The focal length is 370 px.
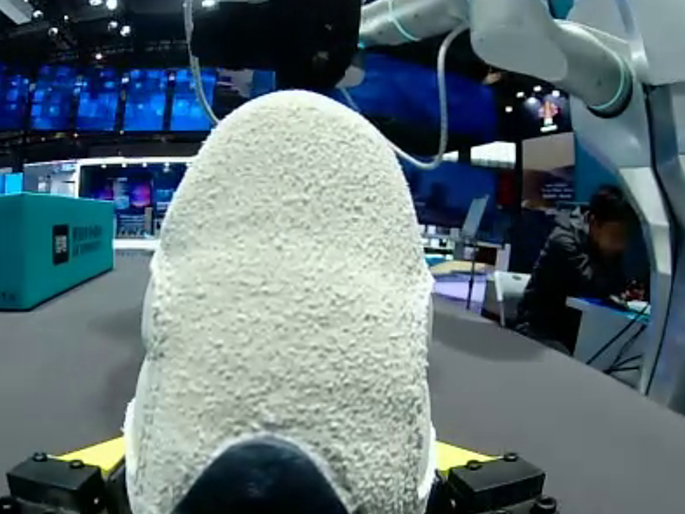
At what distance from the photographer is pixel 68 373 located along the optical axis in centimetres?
19.2

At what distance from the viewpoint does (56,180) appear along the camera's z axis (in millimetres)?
4202

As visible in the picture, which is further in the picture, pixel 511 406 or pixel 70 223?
pixel 70 223

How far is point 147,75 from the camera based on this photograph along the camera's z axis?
452.3cm

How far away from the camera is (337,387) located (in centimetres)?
5.8

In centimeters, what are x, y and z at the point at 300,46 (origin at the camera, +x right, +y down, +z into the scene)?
(-2.3, -14.7, 22.5)

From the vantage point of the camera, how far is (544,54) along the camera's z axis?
0.395 m

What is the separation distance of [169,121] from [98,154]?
1.172 metres

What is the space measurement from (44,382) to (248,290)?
0.221 meters

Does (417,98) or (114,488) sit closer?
(114,488)

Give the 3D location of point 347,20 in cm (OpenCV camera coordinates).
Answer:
(1.0, -16.9, 22.3)

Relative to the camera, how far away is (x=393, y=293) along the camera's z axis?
6.8cm

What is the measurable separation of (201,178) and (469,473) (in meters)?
0.089

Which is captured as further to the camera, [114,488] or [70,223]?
[70,223]

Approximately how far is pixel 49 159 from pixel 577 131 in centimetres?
600.6

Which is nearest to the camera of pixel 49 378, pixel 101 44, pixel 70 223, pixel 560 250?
pixel 49 378

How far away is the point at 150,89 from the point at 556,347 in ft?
18.753

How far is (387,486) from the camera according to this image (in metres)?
0.057

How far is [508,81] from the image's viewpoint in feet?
14.275

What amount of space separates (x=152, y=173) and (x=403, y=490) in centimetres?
573.3

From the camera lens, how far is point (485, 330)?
44.6cm

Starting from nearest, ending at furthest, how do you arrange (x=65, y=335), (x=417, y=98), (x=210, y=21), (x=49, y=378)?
1. (x=49, y=378)
2. (x=210, y=21)
3. (x=65, y=335)
4. (x=417, y=98)

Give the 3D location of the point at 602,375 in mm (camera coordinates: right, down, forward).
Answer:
(275, 108, 298)
